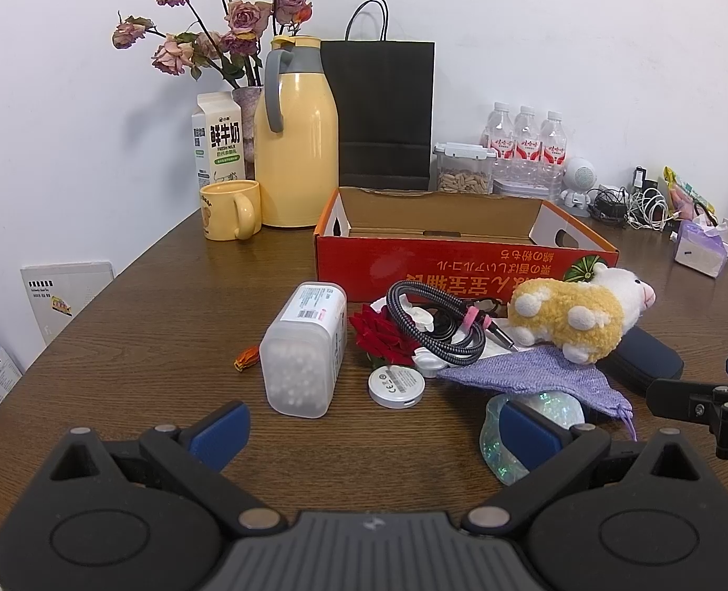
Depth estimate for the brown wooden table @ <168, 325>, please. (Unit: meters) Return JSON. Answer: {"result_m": 0.355}
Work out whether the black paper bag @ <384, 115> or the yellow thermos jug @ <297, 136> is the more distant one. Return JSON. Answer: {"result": "black paper bag"}
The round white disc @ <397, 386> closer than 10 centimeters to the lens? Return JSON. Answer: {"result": false}
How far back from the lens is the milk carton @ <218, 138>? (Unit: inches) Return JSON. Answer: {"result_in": 24.0}
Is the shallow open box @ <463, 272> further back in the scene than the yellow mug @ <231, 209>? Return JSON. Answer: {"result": false}
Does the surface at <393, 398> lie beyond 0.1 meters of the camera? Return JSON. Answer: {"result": true}
